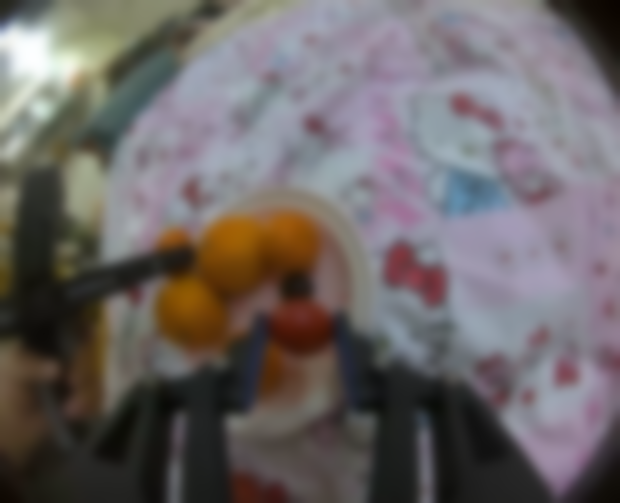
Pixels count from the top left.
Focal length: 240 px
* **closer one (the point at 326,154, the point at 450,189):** point at 450,189
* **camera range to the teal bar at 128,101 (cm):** 34
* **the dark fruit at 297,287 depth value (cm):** 17
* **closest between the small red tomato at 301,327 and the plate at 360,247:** small red tomato
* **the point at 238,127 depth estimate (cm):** 30
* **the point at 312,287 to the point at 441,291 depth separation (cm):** 5
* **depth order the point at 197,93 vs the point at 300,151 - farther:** point at 197,93
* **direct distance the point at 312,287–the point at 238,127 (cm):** 27
